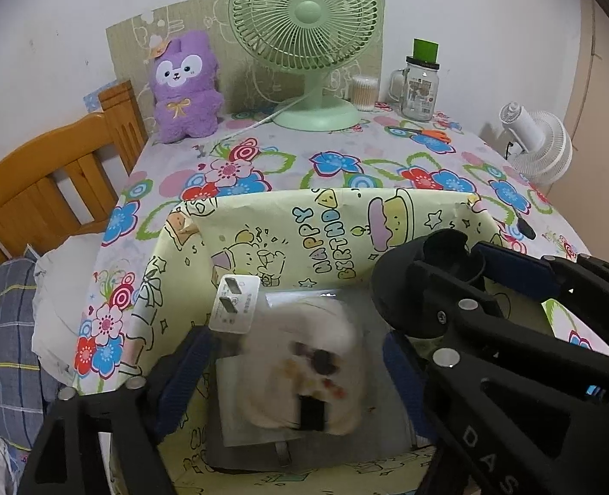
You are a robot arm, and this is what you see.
[request] What's the range from the camera to the spot at [312, 427]? Roughly is fine.
[reply] 11 cm.
[request] Q: distance between the spot at [504, 262] and the spot at [487, 215]? Roughly is fine.
[reply] 4 cm.
[request] I want to know how far the spot at [140, 400] is from the camera. Roughly is fine.
[reply] 6 cm.
[request] Is the gap between the camera and the spot at [189, 251] smaller than 7 cm?
[reply] No.
[request] I want the one farther from the camera, the spot at [504, 262] or the spot at [426, 162].
[reply] The spot at [426, 162].
[request] From the camera's point of view, which is nearer: the spot at [463, 114] or the spot at [487, 215]?
[reply] The spot at [487, 215].
[request] distance the spot at [426, 162] and the spot at [189, 251]
Roughly is fine.
[reply] 36 cm.
